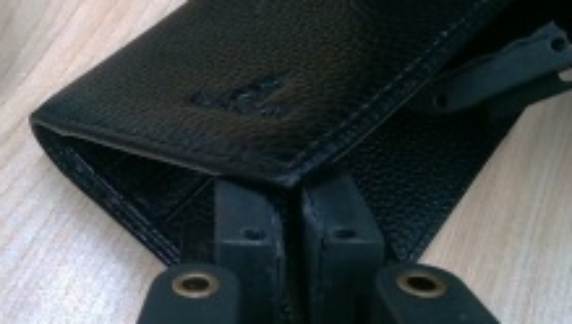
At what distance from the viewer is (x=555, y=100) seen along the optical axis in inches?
7.97

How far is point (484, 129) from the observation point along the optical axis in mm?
183

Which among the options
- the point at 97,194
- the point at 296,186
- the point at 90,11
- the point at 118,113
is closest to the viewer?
the point at 296,186

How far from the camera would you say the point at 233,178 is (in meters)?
0.090

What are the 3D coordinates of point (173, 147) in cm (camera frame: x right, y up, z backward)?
(-2.0, 0.3, -9.8)

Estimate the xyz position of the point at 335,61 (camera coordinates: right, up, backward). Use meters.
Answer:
(0.009, 0.019, -0.109)

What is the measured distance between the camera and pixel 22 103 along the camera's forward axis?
156mm

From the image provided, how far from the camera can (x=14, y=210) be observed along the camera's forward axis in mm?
142

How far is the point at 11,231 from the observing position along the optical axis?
140 mm

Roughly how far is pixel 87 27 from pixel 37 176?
53mm

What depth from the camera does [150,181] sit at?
0.133 m

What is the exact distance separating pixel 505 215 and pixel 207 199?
93 millimetres

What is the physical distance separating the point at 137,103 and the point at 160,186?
0.076 ft

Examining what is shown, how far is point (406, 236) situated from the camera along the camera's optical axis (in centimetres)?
15.6

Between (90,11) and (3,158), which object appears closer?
(3,158)

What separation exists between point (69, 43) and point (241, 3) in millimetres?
58

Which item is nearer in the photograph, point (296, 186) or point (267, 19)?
point (296, 186)

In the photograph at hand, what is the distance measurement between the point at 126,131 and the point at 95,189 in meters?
0.035

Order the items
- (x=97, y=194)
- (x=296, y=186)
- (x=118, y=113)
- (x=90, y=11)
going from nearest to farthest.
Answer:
1. (x=296, y=186)
2. (x=118, y=113)
3. (x=97, y=194)
4. (x=90, y=11)

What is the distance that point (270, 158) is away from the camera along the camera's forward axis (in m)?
0.090

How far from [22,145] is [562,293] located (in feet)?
0.517

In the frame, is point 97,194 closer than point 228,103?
No

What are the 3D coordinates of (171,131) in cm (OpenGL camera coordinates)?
(-2.1, 0.6, -10.3)
